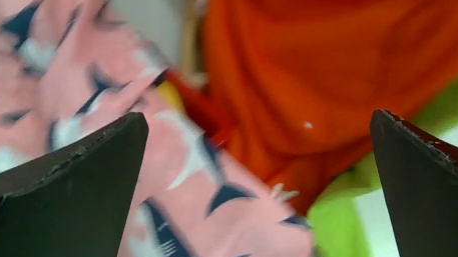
**What forward distance along the gripper's pointing direction separates the fingertips from the orange shorts at [369, 12]?
A. 6.8 centimetres B. 10.0 centimetres C. 14.8 centimetres**
C

**so is the orange shorts at [369, 12] left of the tool tip or what
A. No B. Yes**
A

